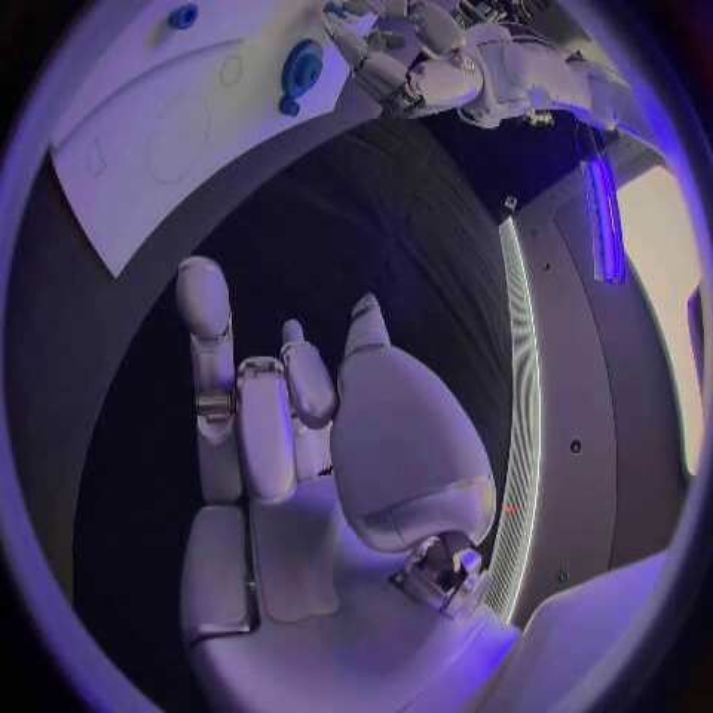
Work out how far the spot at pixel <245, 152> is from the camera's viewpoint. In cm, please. 16.5
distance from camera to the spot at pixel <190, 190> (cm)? 12.9
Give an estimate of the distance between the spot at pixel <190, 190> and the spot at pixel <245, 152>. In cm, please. 7.8
